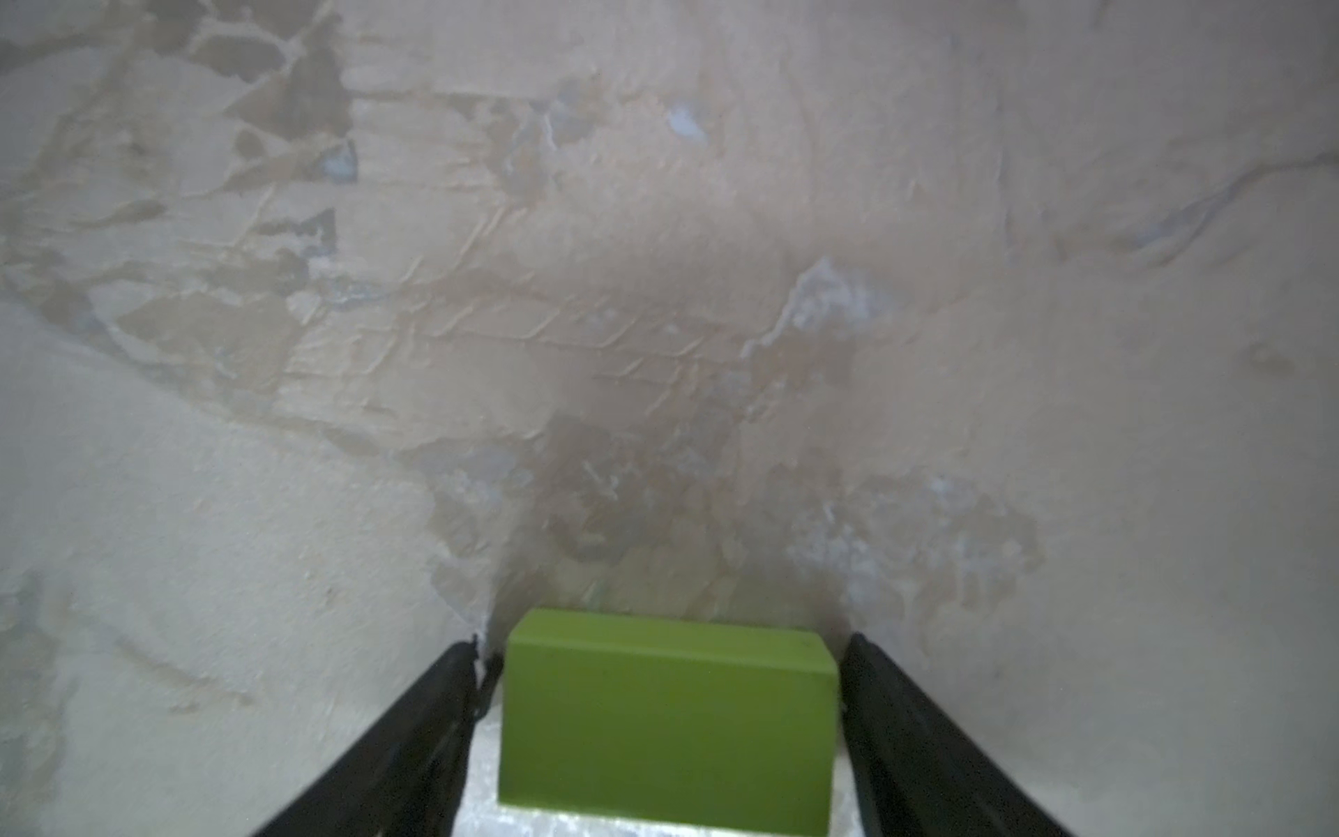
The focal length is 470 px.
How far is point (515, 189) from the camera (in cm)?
10.1
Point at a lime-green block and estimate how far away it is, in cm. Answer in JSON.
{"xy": [676, 722], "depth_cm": 8.2}
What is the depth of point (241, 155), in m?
0.104
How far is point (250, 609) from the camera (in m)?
0.103
